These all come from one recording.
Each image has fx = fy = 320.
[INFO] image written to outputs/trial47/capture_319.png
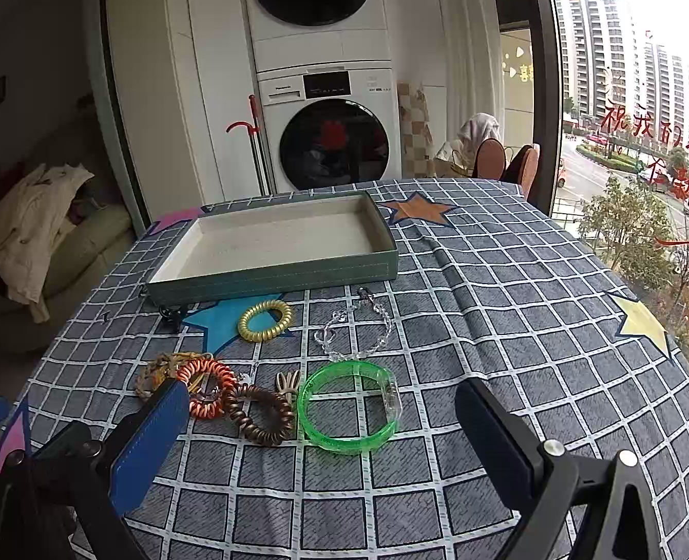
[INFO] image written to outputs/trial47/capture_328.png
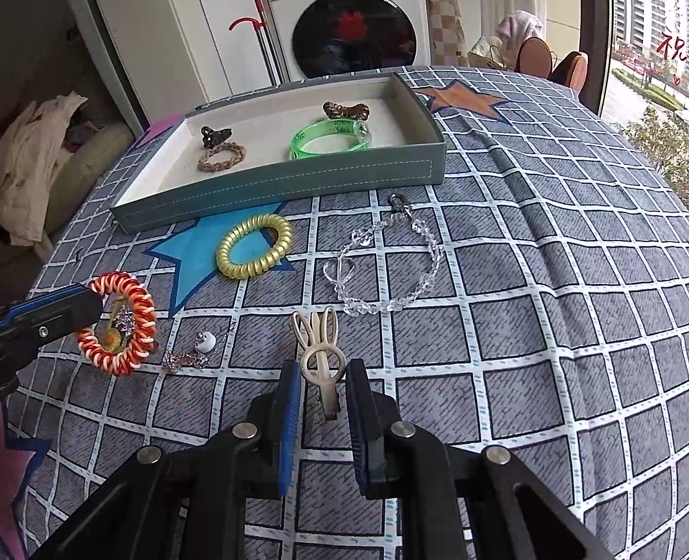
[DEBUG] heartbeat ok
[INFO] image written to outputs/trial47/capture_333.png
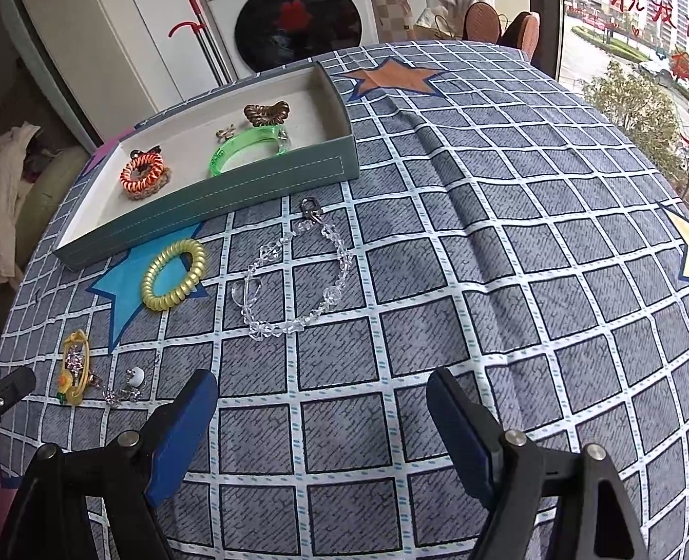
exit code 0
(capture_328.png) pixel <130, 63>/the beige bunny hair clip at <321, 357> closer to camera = the beige bunny hair clip at <321, 357>
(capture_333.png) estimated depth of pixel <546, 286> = 0.147 m
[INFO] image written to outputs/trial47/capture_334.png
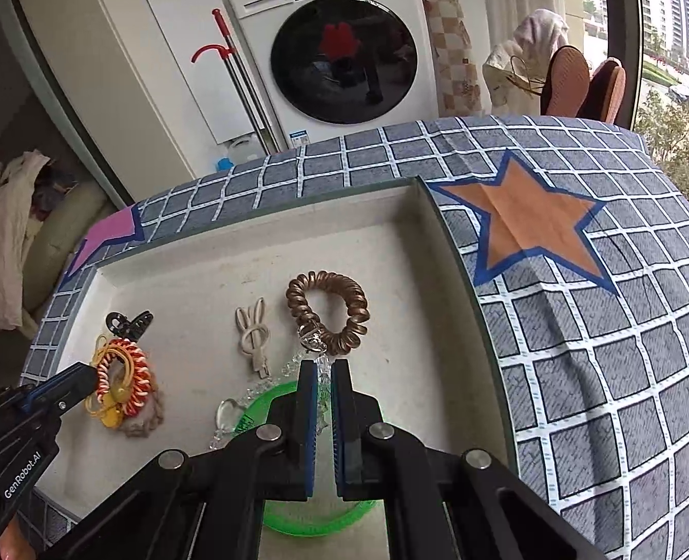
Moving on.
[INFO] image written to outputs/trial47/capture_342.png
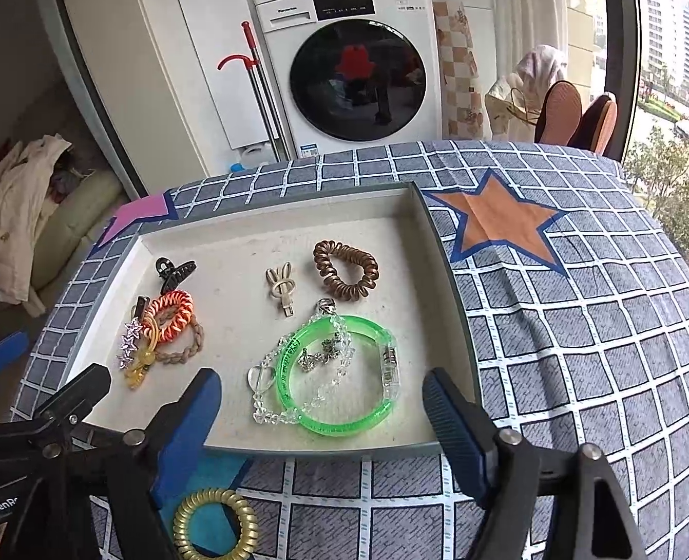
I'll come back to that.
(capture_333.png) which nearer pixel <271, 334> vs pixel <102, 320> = pixel <271, 334>
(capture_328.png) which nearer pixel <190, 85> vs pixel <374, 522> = pixel <374, 522>
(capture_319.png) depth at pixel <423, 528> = 0.135 m
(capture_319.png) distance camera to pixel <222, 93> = 1.152 m
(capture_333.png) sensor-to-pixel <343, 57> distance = 0.399 m
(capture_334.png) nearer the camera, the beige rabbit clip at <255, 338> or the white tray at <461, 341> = the white tray
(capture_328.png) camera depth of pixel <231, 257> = 0.206 m
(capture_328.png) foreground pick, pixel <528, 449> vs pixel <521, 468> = pixel <521, 468>
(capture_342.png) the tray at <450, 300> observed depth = 0.185 m
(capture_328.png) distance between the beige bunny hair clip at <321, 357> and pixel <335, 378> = 0.011 m
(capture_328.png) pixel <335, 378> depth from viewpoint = 0.125 m
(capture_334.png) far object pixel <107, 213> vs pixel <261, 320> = pixel <107, 213>
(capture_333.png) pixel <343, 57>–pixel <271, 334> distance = 0.443 m
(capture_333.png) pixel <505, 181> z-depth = 0.196 m
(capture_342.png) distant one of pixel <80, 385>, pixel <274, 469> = pixel <274, 469>
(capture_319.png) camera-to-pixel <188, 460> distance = 0.175 m
